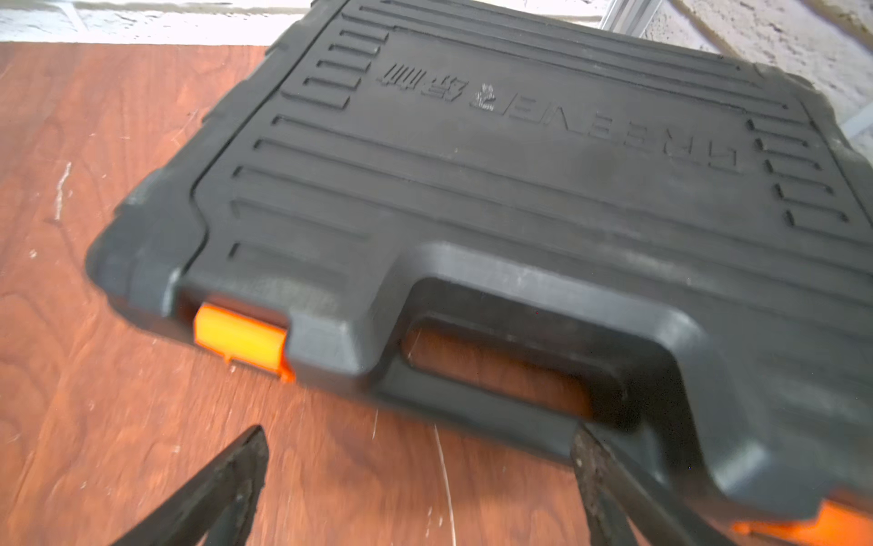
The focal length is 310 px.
Tell me how to nudge the arm so it's aiming right at the black tool case at (520, 165). Give it in m. Round it. -> right by 0.05 m; up by 0.06 m
